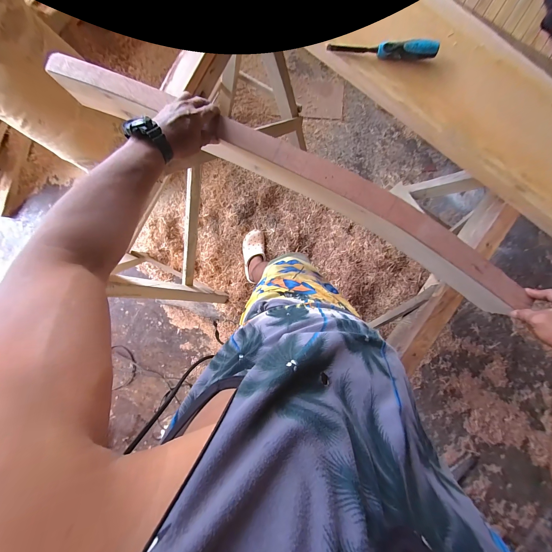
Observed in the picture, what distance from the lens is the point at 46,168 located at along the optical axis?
4.757ft

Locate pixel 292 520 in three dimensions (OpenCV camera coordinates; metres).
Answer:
(0.008, 0.113, 0.111)

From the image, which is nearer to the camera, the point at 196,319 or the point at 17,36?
the point at 17,36

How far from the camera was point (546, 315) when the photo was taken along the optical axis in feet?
1.436

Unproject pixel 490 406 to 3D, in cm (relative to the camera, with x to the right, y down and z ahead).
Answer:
(137.2, 83.1, 153.8)

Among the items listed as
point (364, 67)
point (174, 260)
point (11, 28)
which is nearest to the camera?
point (364, 67)

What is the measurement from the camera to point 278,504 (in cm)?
11.7

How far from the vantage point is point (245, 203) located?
4.647ft

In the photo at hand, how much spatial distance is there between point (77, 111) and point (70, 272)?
1235 mm

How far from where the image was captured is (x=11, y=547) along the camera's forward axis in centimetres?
7.3

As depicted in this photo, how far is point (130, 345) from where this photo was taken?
1.477 meters

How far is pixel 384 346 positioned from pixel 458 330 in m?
1.615

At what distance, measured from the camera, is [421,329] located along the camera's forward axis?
0.616 m

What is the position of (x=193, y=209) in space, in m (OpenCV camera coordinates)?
(-0.285, -0.229, 0.836)

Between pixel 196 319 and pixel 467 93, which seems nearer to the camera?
pixel 467 93

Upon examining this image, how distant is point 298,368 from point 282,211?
1.321 metres

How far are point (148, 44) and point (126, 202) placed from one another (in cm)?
182.9

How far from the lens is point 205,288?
1.212 m

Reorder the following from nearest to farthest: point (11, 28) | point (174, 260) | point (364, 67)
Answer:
1. point (364, 67)
2. point (11, 28)
3. point (174, 260)

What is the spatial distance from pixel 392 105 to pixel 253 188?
958 millimetres

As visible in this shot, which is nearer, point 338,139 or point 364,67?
point 364,67

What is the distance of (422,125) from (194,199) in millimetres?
674

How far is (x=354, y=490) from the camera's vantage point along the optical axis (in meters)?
0.134
